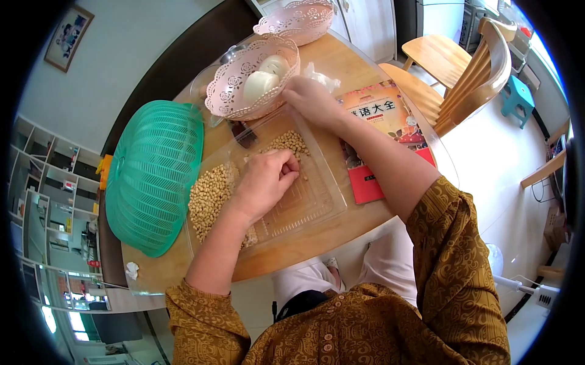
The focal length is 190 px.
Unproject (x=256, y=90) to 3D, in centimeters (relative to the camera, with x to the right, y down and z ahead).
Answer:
(-7.3, -19.1, 34.0)

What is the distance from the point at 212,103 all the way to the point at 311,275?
0.592 meters

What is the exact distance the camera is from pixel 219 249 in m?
0.241

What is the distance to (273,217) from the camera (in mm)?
330

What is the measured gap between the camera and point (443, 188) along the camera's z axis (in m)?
0.174

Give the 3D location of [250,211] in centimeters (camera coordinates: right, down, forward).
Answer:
(-5.8, 3.7, 25.0)

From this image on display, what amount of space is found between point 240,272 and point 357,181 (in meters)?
0.281

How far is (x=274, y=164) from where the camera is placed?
265 mm

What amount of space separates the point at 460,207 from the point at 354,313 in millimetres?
227

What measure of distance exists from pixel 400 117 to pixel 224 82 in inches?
16.98

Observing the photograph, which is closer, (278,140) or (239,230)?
(239,230)

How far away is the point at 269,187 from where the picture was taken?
0.854ft

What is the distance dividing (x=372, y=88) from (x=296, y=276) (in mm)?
548

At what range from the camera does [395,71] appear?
630 millimetres

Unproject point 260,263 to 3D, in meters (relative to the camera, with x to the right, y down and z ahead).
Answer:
(-0.060, 0.146, 0.323)

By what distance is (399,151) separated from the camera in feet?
0.690

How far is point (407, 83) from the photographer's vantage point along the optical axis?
23.93 inches

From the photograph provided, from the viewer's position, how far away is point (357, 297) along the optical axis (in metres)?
0.336

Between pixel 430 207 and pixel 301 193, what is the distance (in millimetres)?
207
